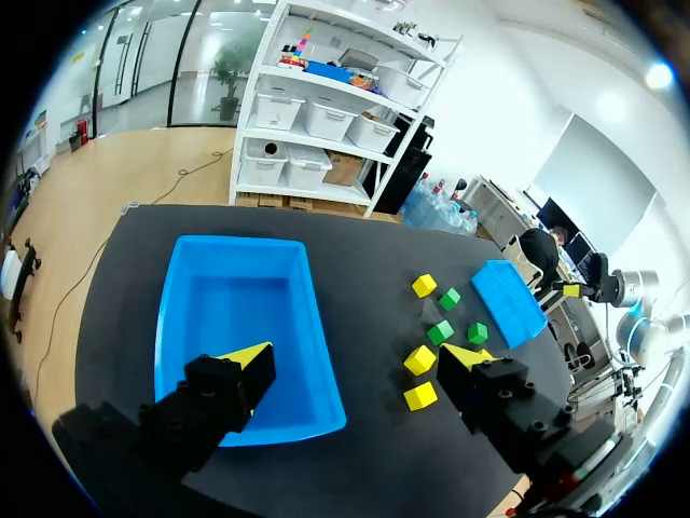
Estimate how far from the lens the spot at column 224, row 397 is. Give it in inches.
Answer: 2.2 inches.
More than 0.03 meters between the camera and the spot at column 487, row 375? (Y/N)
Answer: Y.
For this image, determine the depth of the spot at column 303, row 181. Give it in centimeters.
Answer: 149.4 centimeters.
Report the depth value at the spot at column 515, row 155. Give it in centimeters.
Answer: 228.5 centimeters.
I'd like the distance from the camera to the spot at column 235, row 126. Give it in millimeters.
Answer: 2169 millimeters.
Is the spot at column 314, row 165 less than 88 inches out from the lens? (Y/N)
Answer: Y.
